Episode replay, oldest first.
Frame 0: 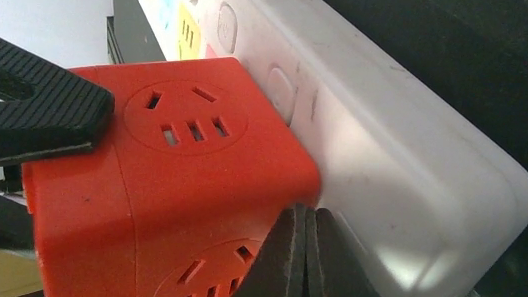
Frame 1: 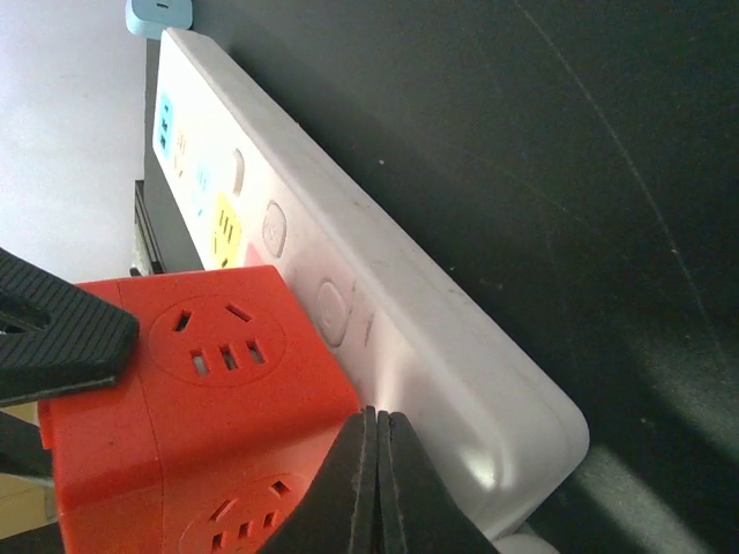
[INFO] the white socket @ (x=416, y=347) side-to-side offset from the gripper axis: right: 0.8 cm
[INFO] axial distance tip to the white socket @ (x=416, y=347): 0.7 cm
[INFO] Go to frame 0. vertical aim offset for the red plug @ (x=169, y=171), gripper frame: up: 2.2 cm
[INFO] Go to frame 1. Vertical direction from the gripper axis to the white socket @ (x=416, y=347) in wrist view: up
